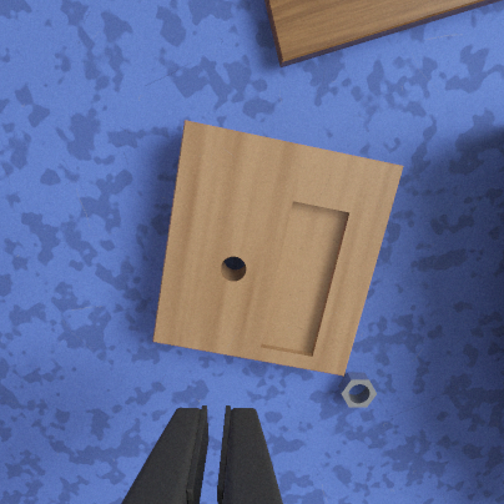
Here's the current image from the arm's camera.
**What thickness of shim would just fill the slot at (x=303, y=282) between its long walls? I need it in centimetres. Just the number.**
2

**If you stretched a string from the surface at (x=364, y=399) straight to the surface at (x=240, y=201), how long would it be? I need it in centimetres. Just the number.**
10

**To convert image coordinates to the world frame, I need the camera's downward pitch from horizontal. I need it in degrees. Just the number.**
79

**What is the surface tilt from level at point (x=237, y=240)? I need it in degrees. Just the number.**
0

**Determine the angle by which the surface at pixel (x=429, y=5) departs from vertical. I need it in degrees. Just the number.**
90

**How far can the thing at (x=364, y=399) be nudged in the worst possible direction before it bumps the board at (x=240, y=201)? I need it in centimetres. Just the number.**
1

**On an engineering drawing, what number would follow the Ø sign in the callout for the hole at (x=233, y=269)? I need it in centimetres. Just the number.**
1

